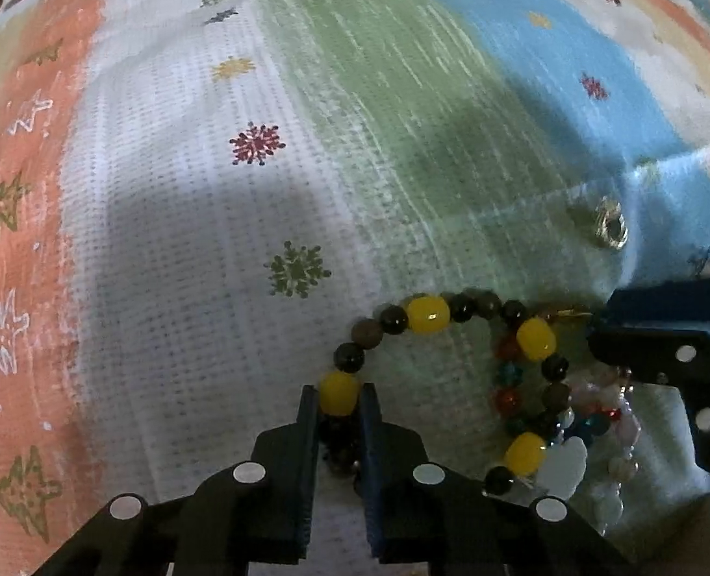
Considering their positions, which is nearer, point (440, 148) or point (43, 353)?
point (43, 353)

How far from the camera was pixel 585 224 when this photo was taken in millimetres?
151

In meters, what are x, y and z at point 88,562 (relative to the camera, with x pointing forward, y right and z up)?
(0.046, -0.046, -0.048)

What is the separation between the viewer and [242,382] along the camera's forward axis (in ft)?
0.402

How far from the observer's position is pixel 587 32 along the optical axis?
0.208 meters

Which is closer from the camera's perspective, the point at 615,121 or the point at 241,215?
the point at 241,215

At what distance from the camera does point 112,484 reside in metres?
0.105

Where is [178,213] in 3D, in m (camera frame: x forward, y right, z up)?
(0.144, -0.068, 0.030)

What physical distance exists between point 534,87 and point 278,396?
195 mm

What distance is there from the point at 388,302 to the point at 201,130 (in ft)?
0.369

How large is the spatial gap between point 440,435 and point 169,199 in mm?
134

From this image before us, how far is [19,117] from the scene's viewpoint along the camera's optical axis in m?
0.166

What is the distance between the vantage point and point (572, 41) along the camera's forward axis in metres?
0.201

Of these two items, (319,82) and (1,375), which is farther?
(319,82)

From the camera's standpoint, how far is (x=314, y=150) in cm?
15.6

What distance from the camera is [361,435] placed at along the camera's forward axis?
0.104 m

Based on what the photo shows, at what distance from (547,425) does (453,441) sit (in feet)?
0.105

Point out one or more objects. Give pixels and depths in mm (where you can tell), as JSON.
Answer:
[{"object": "gold double-ring pendant", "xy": [613, 228]}, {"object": "striped cloth", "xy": [201, 198], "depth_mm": 146}]
